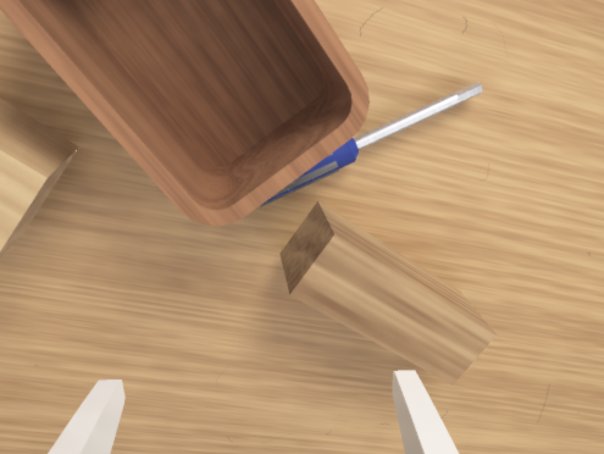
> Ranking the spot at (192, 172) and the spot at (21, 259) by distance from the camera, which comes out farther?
The spot at (21, 259), I'd say.
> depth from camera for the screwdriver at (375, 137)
Close to 20.8cm.
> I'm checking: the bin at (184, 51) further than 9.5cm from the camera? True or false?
true
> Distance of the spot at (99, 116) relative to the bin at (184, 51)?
About 5.5cm, straight-line.
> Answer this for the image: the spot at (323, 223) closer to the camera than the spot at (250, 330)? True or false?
true
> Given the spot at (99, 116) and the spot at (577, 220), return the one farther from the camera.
The farther one is the spot at (577, 220).
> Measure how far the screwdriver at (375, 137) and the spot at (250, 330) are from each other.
Close to 10.1cm.
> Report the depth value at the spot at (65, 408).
Close to 24.5cm.
